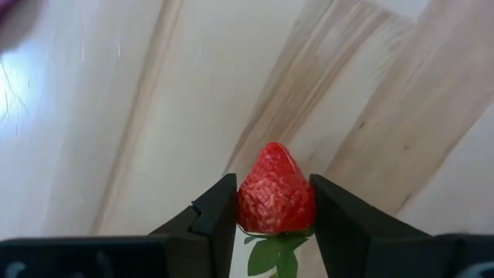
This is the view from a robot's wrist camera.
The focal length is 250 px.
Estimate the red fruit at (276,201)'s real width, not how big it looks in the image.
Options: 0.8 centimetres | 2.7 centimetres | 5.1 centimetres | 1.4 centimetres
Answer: 2.7 centimetres
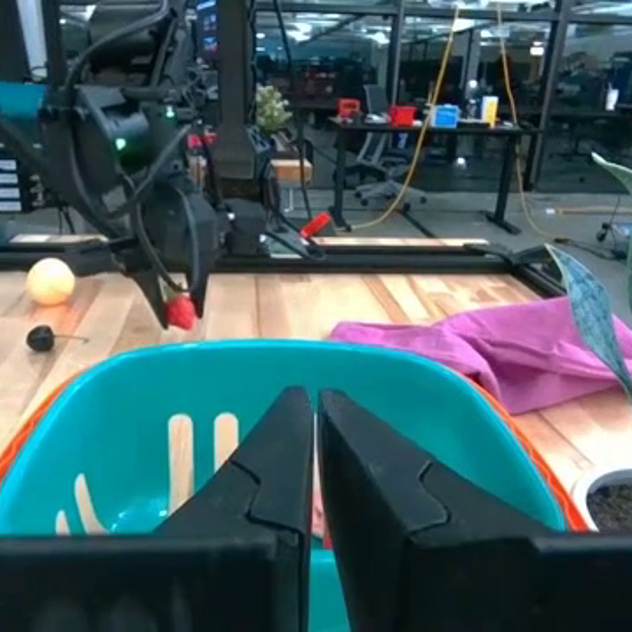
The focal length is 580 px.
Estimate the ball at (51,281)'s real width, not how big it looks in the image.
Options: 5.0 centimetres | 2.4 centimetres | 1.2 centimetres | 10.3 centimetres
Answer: 5.0 centimetres
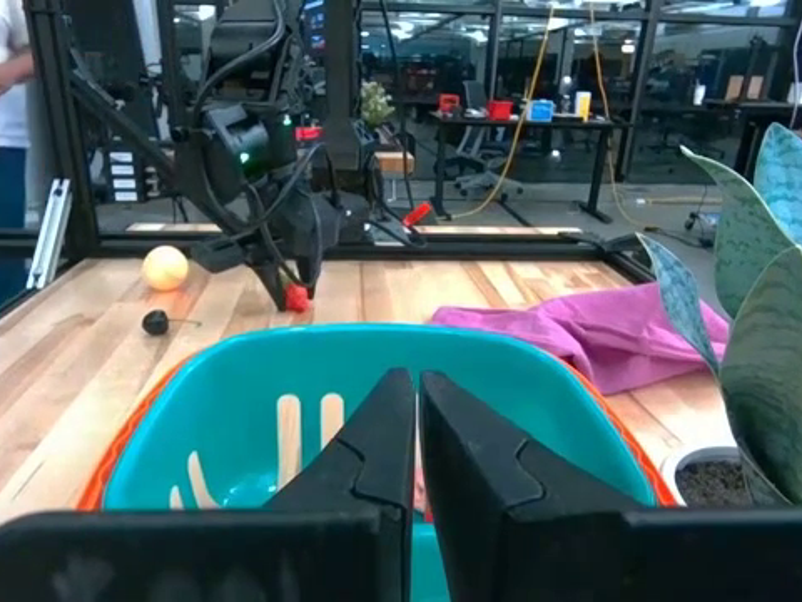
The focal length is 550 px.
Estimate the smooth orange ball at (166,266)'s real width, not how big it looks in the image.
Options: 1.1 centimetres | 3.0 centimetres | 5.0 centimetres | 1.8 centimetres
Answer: 5.0 centimetres
